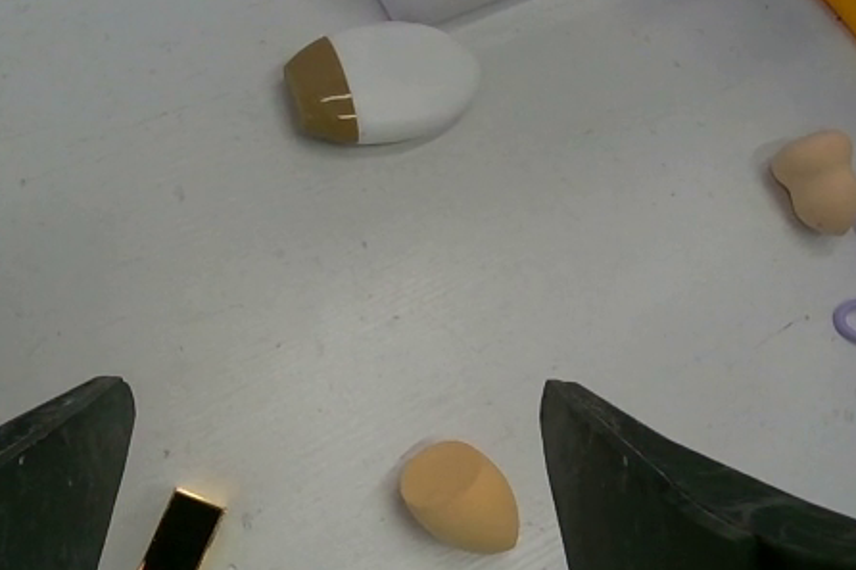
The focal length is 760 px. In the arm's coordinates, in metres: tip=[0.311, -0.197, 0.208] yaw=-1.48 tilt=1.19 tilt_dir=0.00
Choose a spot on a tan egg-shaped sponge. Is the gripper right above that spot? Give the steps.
Tan egg-shaped sponge: at (453, 488)
Where the gripper would land: (253, 476)
Error right in the picture ≈ 0.080 m
Error up in the picture ≈ -0.005 m
Picture right, in the arm's axes = (cos(yaw), sin(yaw)) = (cos(-1.48), sin(-1.48)) = (0.091, -0.996)
Picture up, in the arm's axes = (-sin(yaw), cos(yaw)) = (0.996, 0.091)
Move = error right × picture right + error up × picture up = 0.080 × (0.091, -0.996) + (-0.005) × (0.996, 0.091) = (0.002, -0.080) m
Goal = tip + move = (0.311, -0.197) + (0.002, -0.080) = (0.313, -0.277) m
Distance to move = √(0.002² + (-0.080)²) = 0.080 m
Lined up (within 0.02 m)? 0.080 ≥ 0.02, so no
